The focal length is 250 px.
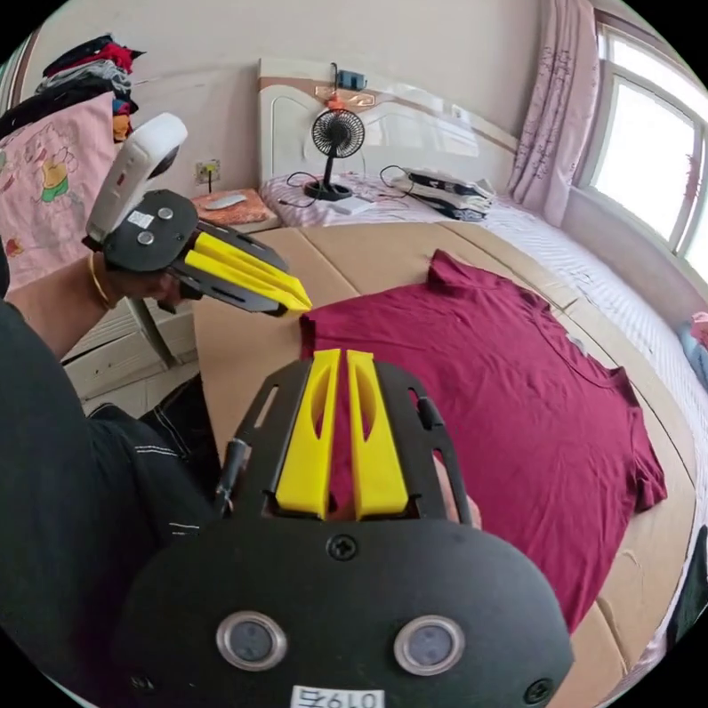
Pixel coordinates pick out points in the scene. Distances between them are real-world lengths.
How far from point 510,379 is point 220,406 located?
1.497 ft

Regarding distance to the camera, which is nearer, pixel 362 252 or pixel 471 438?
pixel 471 438

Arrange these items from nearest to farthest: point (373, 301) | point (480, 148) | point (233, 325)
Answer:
point (233, 325)
point (373, 301)
point (480, 148)

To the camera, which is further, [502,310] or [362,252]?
[362,252]

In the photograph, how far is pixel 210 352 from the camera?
353 millimetres

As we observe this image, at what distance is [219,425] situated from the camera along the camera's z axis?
0.282m

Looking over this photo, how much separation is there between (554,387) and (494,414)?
7.08 inches

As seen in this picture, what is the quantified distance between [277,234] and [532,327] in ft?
2.318

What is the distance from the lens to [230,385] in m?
0.321

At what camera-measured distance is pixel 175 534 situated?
16.5 centimetres

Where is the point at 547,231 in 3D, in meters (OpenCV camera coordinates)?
(1.582, -0.985, 1.542)

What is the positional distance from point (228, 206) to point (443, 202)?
1.035 metres

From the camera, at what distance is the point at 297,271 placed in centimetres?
51.5

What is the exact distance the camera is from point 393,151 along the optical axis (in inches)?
51.83

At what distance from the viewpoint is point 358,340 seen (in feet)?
1.296

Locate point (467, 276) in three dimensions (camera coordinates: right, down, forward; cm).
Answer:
(30.2, -20.5, 60.8)

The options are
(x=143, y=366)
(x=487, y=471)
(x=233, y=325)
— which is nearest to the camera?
(x=487, y=471)

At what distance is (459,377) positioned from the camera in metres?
0.372

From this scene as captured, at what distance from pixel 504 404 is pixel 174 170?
5.675ft

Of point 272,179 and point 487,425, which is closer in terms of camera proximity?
point 487,425

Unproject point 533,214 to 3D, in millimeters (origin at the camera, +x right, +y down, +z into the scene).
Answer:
(1749, -1337, 1849)

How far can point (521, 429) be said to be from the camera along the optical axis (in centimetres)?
31.9

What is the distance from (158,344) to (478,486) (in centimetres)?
138.0
